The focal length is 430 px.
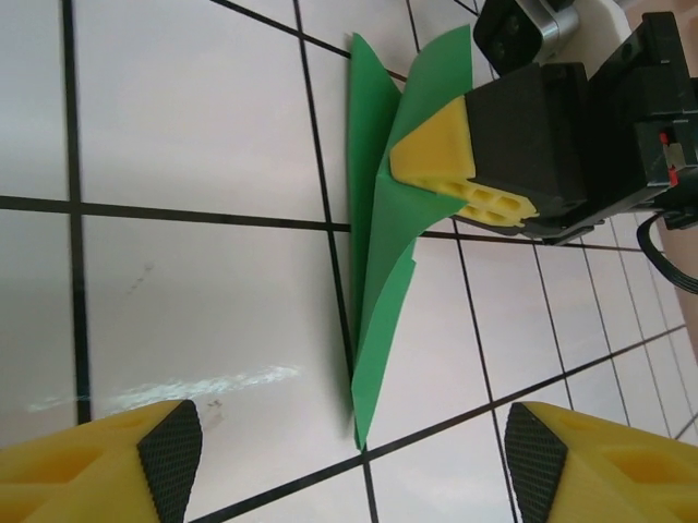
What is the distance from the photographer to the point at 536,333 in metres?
0.298

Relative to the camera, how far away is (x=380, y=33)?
0.855ft

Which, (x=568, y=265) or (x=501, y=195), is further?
(x=568, y=265)

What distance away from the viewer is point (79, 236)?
12.9 centimetres

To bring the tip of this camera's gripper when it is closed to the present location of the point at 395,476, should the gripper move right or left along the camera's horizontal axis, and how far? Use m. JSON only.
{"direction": "right", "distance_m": 0.020}

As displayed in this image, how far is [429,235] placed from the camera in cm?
24.4

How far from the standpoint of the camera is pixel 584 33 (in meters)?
0.200

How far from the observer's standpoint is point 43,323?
0.388ft

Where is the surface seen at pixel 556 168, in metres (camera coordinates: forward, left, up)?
(0.170, -0.083, 0.038)

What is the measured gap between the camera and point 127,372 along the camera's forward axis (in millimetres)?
129

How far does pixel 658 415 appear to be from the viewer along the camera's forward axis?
0.419 m

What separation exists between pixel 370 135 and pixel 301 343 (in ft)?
0.384

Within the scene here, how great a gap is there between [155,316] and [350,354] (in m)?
0.083

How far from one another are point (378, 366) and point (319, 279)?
4.6 centimetres

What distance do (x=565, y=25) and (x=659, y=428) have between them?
39.9 centimetres

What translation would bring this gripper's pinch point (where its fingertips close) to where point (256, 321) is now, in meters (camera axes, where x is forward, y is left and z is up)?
(0.067, 0.035, 0.013)

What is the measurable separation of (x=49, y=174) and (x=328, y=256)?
106 mm

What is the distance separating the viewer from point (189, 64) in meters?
0.168

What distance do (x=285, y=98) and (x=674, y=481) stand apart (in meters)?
0.188

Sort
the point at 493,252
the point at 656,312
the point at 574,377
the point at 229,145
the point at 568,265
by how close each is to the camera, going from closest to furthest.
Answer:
the point at 229,145
the point at 493,252
the point at 574,377
the point at 568,265
the point at 656,312

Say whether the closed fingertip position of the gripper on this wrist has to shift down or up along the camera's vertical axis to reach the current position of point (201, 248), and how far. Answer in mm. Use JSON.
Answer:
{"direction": "up", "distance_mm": 40}

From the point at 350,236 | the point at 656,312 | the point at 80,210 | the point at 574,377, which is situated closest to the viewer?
the point at 80,210

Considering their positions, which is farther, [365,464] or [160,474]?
[365,464]

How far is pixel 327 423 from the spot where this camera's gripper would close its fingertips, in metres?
0.083

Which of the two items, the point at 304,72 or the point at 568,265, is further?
the point at 568,265

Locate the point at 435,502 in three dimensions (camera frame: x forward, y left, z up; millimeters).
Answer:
(198, -41, -111)

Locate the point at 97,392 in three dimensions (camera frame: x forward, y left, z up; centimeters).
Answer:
(12.3, 7.2, -3.7)
